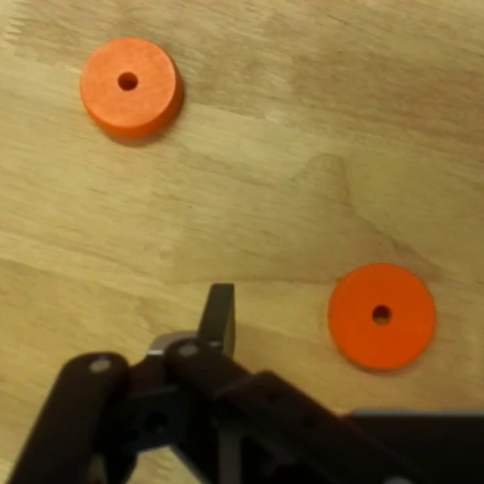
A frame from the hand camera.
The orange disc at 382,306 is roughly 3.7 centimeters across.
